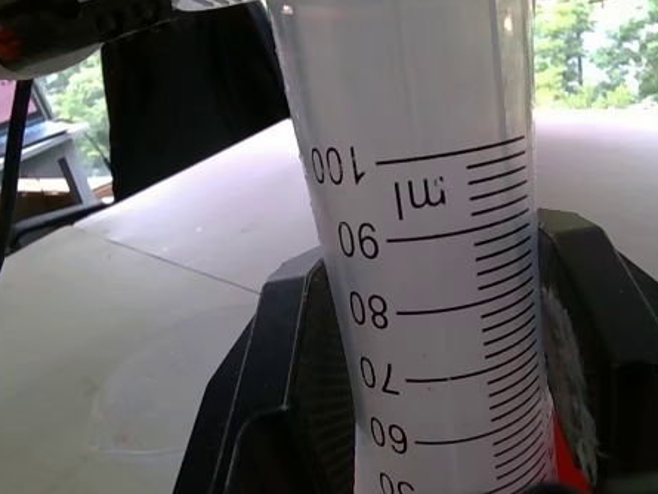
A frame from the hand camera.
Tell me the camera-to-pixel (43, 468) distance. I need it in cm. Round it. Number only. 28
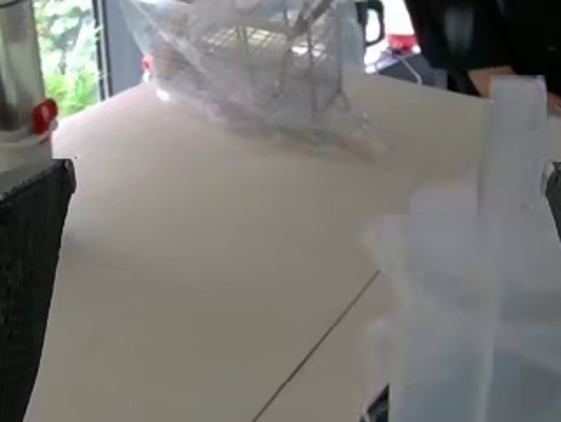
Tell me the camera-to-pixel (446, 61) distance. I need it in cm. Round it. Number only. 108
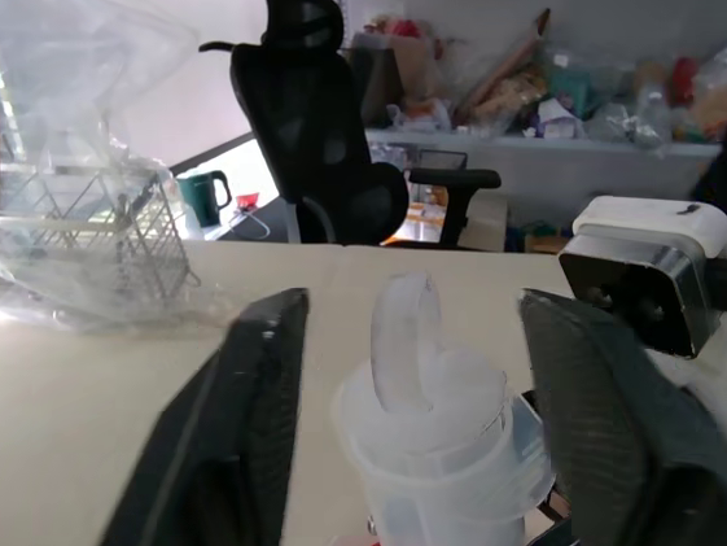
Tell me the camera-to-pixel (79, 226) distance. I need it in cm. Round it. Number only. 42
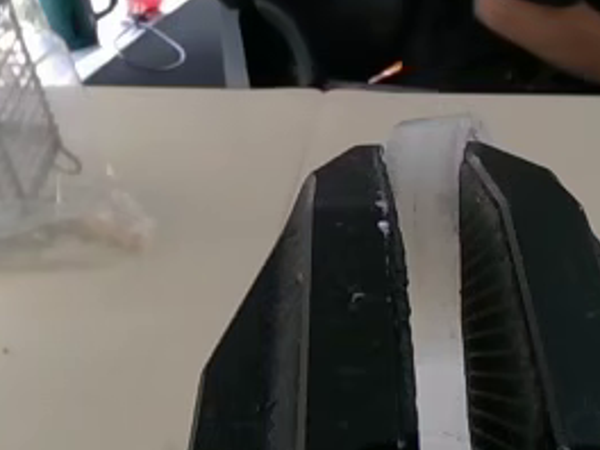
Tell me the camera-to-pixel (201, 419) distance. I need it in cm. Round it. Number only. 7
